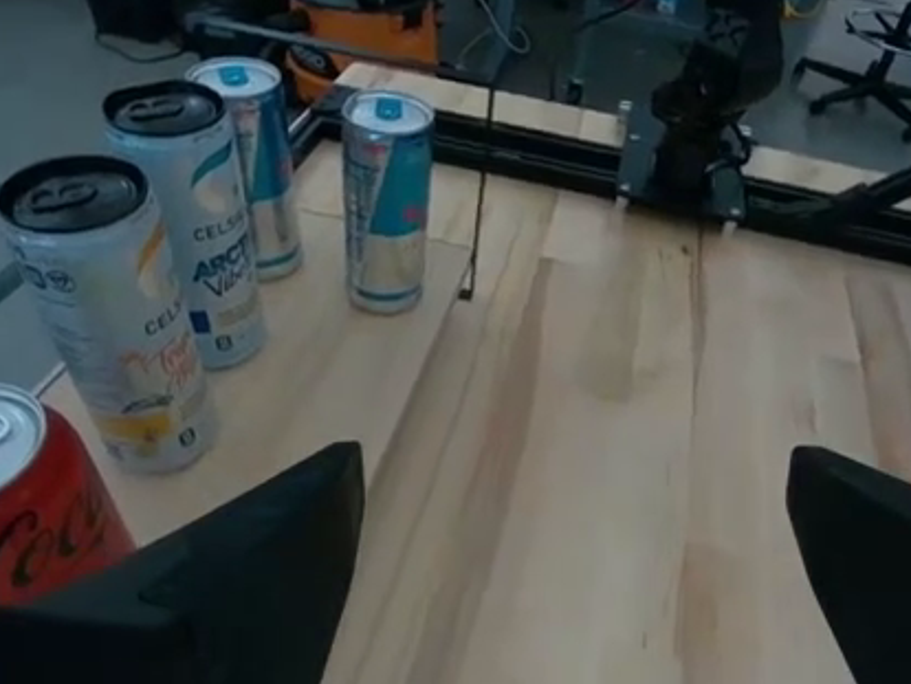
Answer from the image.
| sideways move to the Red Bull can located at (245,78) | 7.0 in left |
| the blue-tabbed can located at (386,133) forward separation from the gripper tips along the approach axis | 12.3 in |
| Aim at the silver can located at (78,207) image vertical direction | up |
| the silver can located at (78,207) observed depth | 11.0 in |
